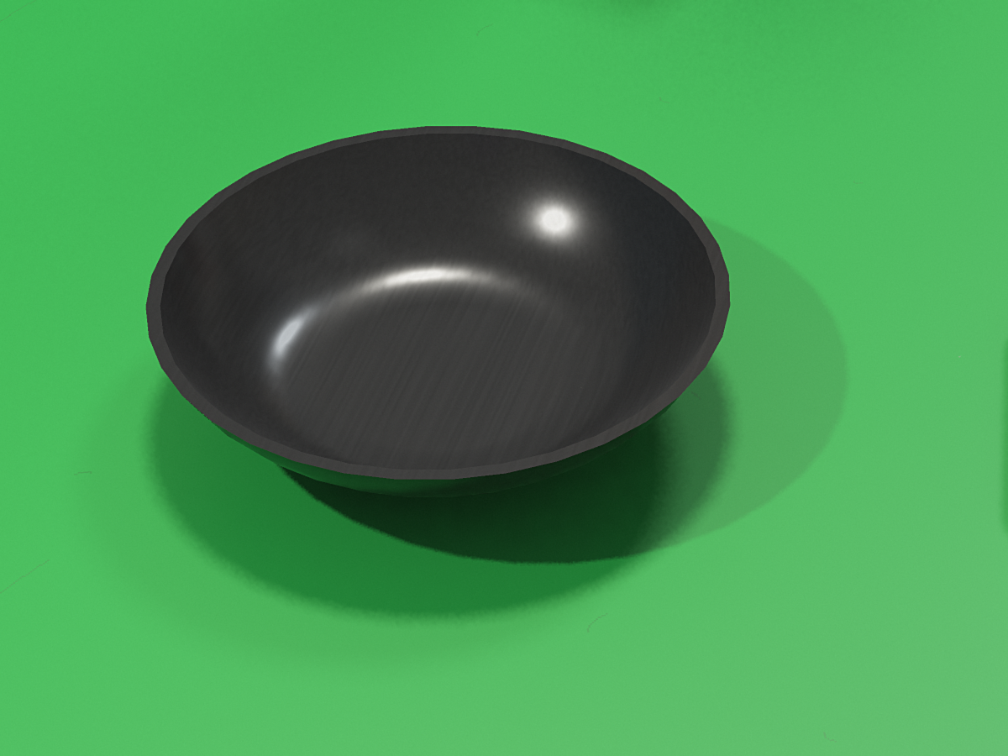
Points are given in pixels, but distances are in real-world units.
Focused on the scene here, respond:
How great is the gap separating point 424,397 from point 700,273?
6.3cm

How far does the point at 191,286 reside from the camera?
69.4cm

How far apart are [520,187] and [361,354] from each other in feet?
0.180

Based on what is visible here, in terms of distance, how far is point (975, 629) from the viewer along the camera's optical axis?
636 millimetres

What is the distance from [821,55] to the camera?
2.607 ft

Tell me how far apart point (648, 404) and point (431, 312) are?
6.6 cm

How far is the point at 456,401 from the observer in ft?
2.257

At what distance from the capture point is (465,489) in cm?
64.1

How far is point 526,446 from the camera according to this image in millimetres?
676

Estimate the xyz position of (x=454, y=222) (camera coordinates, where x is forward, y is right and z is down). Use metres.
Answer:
(0.726, -0.011, -0.034)

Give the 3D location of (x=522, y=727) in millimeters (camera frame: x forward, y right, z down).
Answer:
(618, 3, 66)

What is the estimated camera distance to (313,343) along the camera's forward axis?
0.704 m

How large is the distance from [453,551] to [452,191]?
103 millimetres

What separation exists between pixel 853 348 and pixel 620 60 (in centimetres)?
12.3

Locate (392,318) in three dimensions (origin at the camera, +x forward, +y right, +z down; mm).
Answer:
(711, -24, -13)

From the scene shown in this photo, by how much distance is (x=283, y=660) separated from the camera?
0.634 metres

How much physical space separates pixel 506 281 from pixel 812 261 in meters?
0.069

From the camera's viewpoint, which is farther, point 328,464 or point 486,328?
point 486,328

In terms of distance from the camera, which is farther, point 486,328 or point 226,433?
point 486,328

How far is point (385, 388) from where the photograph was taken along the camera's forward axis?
2.270ft

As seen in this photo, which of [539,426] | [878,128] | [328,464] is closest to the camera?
[328,464]

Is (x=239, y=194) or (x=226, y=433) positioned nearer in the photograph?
(x=226, y=433)

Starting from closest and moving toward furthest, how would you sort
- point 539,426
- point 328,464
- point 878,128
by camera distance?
1. point 328,464
2. point 539,426
3. point 878,128
